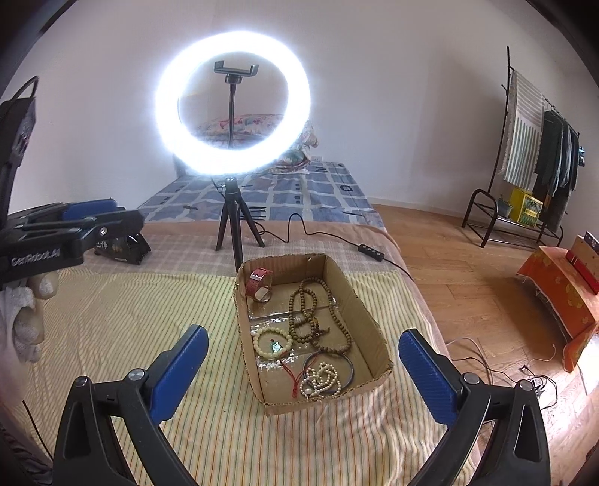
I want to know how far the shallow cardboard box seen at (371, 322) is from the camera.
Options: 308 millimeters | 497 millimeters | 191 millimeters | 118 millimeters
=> 308 millimeters
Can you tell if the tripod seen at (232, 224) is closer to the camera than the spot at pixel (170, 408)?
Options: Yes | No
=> No
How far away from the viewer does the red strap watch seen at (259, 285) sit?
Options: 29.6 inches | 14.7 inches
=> 14.7 inches
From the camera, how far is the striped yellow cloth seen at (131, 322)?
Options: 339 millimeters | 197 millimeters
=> 339 millimeters
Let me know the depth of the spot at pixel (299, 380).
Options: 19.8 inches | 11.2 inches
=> 11.2 inches
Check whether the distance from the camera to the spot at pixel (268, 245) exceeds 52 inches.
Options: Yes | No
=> No
